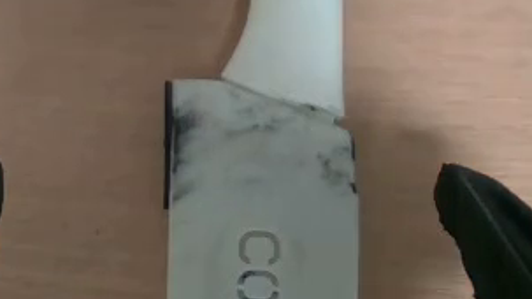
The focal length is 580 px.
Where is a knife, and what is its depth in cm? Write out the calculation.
Pixel: (260, 160)
Edge pixels: (167, 185), (354, 187)
Size in pixels = sqrt((354 - 167)**2 + (187 - 185)**2) = 187 px
Actual size ~ 4.4 cm
Depth = focal length * actual size / size in pixels = 580 * 4.4 / 187 = 13.6 cm
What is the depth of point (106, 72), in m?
0.16
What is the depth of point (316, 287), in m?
0.13
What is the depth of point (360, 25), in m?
0.16
